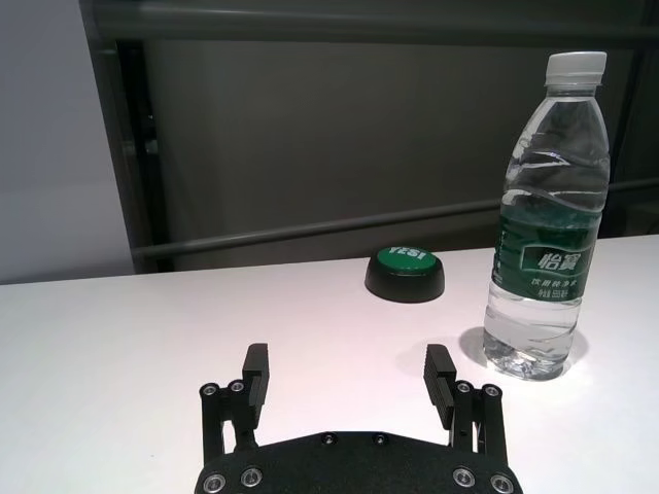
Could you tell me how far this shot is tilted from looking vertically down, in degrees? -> Roughly 69°
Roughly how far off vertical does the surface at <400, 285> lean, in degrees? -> Roughly 13°
